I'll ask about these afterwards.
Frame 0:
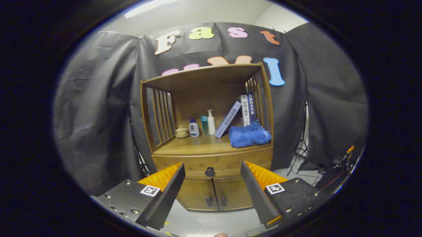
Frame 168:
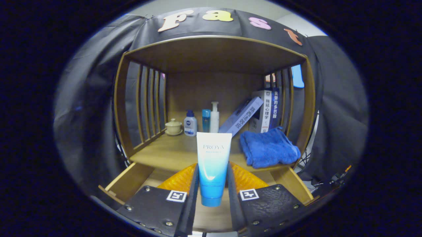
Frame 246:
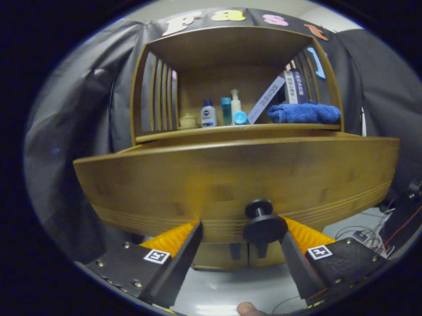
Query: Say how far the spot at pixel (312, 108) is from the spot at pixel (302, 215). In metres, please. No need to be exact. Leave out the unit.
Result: 0.29
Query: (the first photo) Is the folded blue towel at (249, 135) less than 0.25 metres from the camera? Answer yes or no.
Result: no
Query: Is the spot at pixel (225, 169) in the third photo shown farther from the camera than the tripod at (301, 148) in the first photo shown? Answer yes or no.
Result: no
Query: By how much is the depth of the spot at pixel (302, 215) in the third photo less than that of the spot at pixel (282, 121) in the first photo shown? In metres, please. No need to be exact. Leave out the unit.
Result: 0.67
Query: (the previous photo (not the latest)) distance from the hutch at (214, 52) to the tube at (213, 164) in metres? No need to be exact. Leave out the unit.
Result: 0.36
